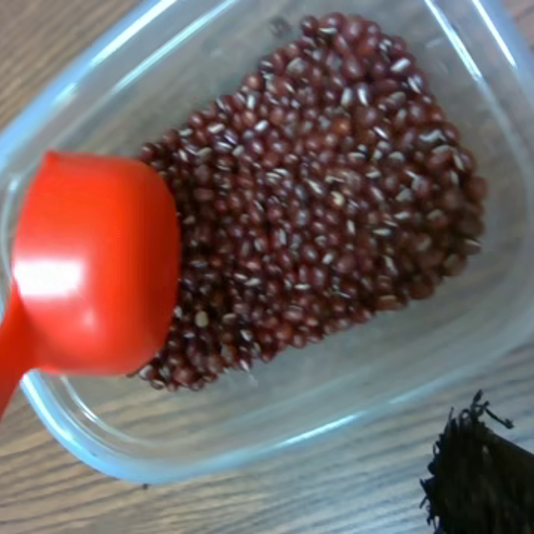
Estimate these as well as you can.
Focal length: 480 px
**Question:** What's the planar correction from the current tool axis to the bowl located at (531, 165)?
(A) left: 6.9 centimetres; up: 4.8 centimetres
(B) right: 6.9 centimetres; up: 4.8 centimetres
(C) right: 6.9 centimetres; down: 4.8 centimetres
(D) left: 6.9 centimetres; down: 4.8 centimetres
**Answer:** (B)

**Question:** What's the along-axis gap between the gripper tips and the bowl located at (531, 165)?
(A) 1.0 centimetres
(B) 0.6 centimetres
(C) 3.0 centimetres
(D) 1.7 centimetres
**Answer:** (C)

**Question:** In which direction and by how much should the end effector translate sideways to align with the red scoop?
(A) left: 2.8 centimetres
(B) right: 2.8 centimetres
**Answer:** (A)

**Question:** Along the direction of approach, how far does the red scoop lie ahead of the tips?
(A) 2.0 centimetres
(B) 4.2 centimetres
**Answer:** (B)

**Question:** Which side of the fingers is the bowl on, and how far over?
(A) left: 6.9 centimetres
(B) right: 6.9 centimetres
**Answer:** (B)

